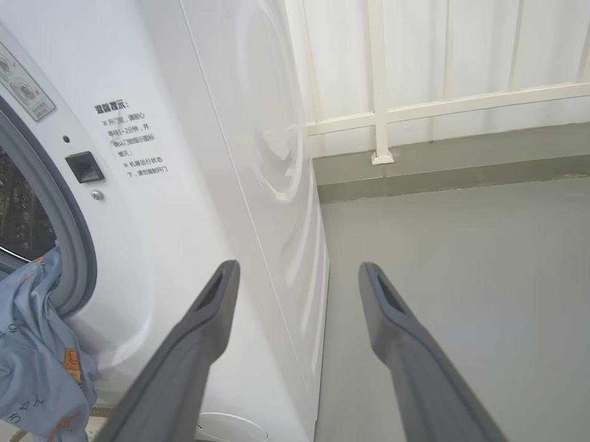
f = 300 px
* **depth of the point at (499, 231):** 66.6 centimetres
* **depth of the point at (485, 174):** 79.5 centimetres
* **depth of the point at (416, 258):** 65.7 centimetres
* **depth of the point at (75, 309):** 31.2 centimetres
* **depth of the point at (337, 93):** 81.9 centimetres
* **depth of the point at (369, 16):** 70.2 centimetres
